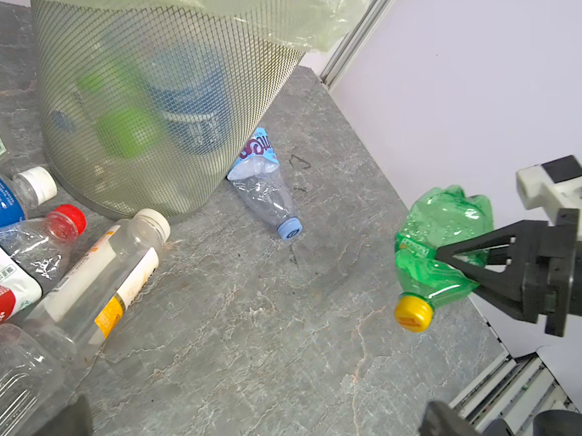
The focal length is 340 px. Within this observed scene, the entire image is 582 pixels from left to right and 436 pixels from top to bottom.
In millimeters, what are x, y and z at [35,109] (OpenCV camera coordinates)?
(-315, -126, 384)

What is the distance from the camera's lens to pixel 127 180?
32.0 cm

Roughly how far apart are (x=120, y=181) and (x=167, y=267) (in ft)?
0.332

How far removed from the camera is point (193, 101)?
262mm

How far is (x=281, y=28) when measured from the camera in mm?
229

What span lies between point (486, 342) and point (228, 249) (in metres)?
0.483

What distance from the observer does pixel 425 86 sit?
776mm

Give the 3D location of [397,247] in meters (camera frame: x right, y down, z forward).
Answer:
(0.107, 0.029, 0.368)

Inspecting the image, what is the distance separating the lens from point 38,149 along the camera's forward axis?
35.7 centimetres

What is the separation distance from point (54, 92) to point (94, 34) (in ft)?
0.286

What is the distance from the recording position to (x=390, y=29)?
819mm

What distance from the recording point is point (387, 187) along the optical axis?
74.3 centimetres

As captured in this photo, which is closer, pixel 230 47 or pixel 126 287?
pixel 230 47

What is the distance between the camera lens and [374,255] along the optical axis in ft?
1.919

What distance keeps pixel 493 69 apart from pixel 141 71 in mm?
672

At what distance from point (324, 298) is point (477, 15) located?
592 millimetres

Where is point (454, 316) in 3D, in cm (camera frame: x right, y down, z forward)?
(27.2, 15.7, 60.9)

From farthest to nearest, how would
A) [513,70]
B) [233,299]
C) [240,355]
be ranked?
[513,70] > [233,299] > [240,355]

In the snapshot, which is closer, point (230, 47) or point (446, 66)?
point (230, 47)

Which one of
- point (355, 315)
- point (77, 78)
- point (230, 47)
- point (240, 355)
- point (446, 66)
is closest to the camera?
point (230, 47)

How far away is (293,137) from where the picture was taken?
2.147ft

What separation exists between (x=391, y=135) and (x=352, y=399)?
601 mm

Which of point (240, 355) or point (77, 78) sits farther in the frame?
point (240, 355)
